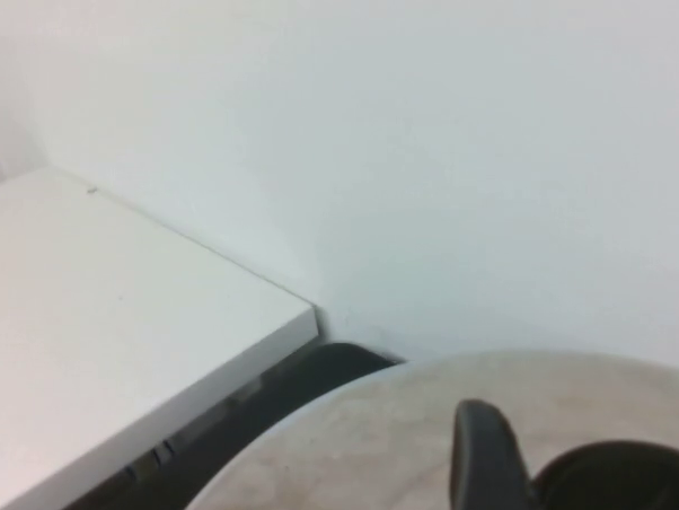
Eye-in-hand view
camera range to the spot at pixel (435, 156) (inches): 13.5
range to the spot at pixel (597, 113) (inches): 10.9
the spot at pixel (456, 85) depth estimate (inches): 12.4
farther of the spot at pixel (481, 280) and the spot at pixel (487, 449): spot at pixel (481, 280)
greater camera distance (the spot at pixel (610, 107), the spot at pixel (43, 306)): spot at pixel (43, 306)
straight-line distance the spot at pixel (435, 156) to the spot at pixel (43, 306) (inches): 12.8
